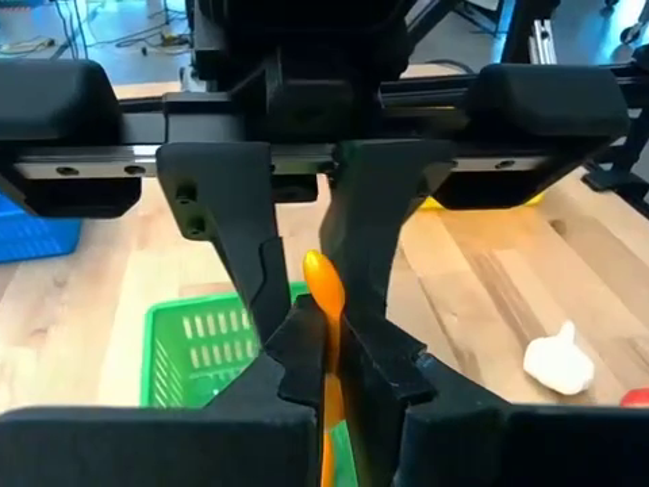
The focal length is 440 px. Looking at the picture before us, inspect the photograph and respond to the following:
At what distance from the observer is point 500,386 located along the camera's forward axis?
0.283m

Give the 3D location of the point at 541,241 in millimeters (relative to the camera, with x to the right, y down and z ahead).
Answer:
(187, -2, 395)

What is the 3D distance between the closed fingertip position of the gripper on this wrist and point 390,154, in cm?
4.7

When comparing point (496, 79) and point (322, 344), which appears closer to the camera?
point (322, 344)

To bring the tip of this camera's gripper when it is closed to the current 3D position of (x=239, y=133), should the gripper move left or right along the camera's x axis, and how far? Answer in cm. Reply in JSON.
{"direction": "left", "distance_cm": 2.5}

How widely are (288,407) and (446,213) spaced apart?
1.272 feet

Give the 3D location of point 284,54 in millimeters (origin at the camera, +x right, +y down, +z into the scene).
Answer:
(-11, -52, 120)

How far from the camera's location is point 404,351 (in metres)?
0.076

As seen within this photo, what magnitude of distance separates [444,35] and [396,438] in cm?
384.1

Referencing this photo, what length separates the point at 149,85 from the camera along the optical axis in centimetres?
64.6

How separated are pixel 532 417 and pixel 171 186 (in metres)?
0.103

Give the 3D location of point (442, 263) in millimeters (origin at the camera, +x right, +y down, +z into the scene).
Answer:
(96, 16, 370)

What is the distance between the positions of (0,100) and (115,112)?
0.100 ft

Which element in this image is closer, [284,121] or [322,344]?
[322,344]

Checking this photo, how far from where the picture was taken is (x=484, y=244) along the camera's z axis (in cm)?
39.0

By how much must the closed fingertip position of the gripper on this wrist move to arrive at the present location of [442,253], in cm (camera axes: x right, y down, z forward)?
(9.8, -1.2, 26.9)

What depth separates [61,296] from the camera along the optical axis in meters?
0.326

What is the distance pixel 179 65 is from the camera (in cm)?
308.3

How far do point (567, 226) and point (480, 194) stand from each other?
0.925ft

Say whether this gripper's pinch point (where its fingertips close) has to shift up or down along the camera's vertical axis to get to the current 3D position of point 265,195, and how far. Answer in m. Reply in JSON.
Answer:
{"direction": "up", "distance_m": 0.033}

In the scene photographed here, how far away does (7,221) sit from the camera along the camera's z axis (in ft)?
1.050

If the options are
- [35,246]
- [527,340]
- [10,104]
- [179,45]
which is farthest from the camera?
[179,45]

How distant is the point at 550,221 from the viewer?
1.371 feet

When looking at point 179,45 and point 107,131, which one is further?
point 179,45

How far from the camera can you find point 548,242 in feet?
1.291

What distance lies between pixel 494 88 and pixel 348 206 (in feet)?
0.176

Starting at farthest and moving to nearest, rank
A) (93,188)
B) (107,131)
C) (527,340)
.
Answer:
(527,340) > (93,188) > (107,131)
